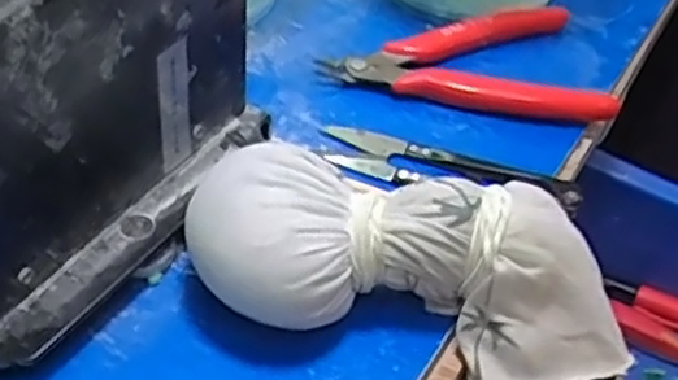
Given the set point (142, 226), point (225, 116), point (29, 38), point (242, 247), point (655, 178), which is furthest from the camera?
point (655, 178)

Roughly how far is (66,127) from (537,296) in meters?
0.15

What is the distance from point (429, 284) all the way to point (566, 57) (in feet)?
0.57

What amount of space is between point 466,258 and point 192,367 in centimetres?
9.3

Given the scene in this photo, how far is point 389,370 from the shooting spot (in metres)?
0.27

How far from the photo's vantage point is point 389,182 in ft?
1.09

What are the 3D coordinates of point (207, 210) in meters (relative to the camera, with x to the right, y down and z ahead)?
(-0.040, 0.006, 0.258)

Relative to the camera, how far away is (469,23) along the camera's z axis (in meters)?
0.39

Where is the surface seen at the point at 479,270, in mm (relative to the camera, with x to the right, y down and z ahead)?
(44, 25, 268)

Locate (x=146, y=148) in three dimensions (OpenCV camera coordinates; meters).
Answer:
(-0.066, -0.014, 0.288)

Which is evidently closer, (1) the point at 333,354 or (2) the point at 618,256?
(1) the point at 333,354

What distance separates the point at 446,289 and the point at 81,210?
0.12 m

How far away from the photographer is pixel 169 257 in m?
0.29

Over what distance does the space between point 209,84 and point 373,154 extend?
2.96 inches

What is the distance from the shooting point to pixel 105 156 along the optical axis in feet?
0.87

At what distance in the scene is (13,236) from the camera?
0.24 meters

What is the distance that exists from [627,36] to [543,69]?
0.06 meters

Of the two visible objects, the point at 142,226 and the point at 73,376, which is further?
the point at 142,226

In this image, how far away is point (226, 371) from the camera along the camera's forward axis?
26.3 centimetres

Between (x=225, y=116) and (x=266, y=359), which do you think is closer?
(x=266, y=359)

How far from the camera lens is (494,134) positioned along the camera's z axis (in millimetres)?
365

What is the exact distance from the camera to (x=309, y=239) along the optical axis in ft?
0.83

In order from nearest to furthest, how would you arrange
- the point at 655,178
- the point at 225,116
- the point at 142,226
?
the point at 142,226 → the point at 225,116 → the point at 655,178
